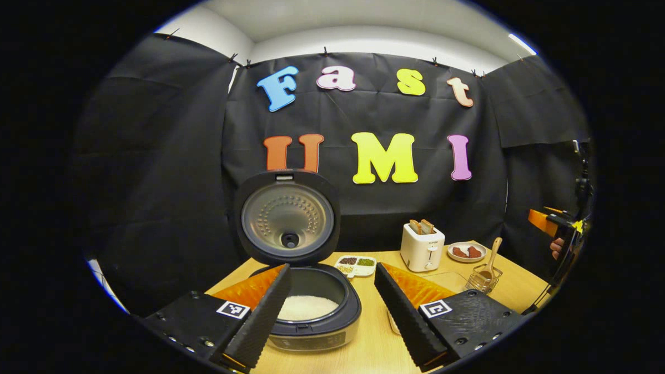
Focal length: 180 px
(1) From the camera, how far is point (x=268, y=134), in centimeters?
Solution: 88.5 cm
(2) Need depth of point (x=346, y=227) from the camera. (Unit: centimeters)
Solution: 87.0 cm
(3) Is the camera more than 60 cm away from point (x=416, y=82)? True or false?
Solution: true
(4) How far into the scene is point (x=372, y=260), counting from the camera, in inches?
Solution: 25.8 in
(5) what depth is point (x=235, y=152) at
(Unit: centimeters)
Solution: 86.2 cm
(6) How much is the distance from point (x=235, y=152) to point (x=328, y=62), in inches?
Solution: 33.3 in
